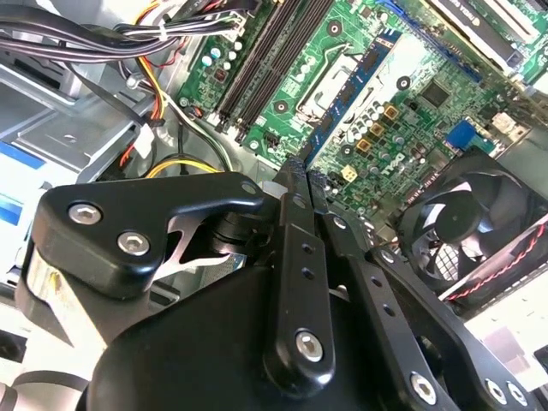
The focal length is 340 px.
If I'm looking through this camera, how far away is the point at (170,196), in cm? A rough figure will do. Leave out the unit.
9
Under 40 centimeters from the camera, the point at (319,187)? Answer yes or no.
Yes.
Tell me the distance from the viewpoint to the point at (204,341). Measure in cm. A rough figure will do. Leave out the unit.
6
